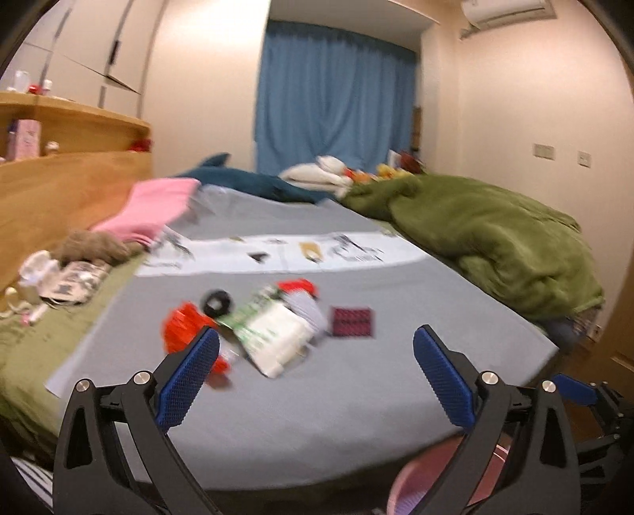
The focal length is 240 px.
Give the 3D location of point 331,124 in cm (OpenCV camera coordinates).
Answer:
(13.1, -124.7, 204.1)

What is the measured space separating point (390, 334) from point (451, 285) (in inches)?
11.08

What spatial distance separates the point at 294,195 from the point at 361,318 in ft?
3.800

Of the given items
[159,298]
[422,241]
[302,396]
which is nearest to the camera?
[302,396]

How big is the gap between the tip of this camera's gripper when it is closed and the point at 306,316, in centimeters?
26.4

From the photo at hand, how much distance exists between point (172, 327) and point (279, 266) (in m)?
0.374

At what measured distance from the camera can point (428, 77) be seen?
1573 millimetres

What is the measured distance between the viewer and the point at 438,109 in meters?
1.582

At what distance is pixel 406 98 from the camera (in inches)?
82.73

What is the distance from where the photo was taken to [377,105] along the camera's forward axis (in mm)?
2025

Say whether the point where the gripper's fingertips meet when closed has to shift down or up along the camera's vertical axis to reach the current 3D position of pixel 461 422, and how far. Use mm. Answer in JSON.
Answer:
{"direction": "down", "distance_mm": 21}

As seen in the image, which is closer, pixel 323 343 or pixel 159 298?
pixel 323 343

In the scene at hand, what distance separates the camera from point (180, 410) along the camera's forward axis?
6.7 cm

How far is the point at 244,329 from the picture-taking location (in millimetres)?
343

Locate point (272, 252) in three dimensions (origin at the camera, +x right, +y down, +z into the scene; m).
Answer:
(-0.137, -0.017, 0.722)

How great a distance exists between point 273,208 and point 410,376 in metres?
1.106

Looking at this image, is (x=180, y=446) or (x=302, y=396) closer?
(x=180, y=446)

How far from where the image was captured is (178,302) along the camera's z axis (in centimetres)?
44.5

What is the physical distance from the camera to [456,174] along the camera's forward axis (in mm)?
1832

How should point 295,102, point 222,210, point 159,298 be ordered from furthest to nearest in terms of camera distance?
point 295,102
point 222,210
point 159,298

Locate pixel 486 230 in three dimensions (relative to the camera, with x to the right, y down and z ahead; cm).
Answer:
(45.3, -7.4, 54.1)

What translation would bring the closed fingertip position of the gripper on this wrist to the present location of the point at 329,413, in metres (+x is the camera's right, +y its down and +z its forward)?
(0.015, 0.156, 0.126)

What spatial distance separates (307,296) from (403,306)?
218mm

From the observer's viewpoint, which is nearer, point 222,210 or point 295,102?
point 222,210

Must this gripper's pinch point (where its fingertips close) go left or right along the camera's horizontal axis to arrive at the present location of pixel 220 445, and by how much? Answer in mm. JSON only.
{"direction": "left", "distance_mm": 110}

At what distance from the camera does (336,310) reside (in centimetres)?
41.6

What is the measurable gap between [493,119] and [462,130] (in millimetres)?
380
